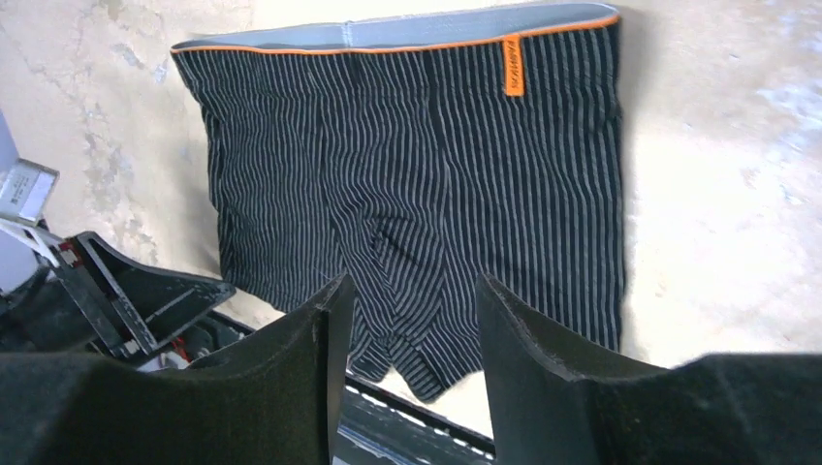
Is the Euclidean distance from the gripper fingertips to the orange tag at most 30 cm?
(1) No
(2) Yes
(2)

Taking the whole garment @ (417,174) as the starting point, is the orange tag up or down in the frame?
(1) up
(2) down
(1)

